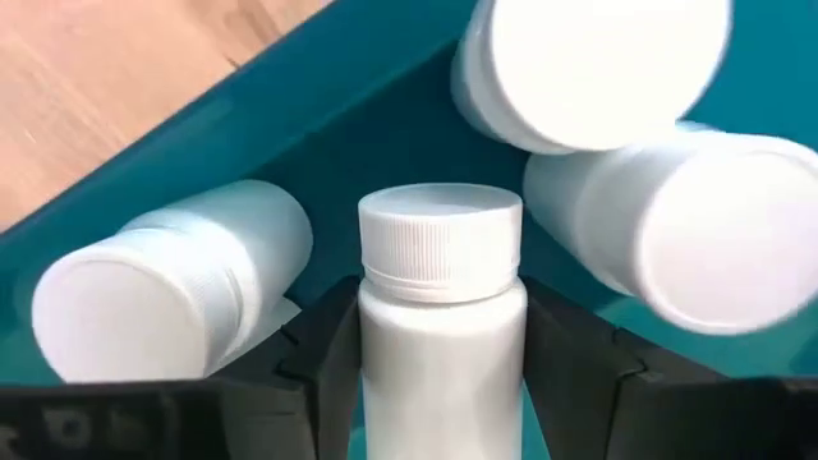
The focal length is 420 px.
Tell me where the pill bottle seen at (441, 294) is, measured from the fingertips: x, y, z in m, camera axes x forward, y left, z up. (-0.030, 0.004, 0.006)
